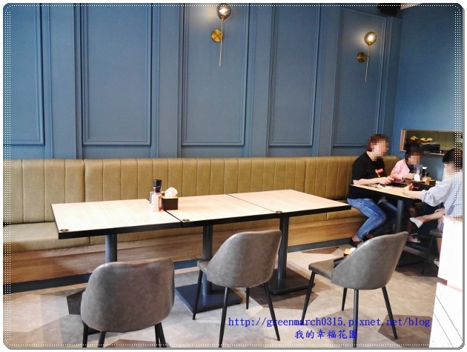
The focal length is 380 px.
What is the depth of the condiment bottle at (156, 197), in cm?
276.1
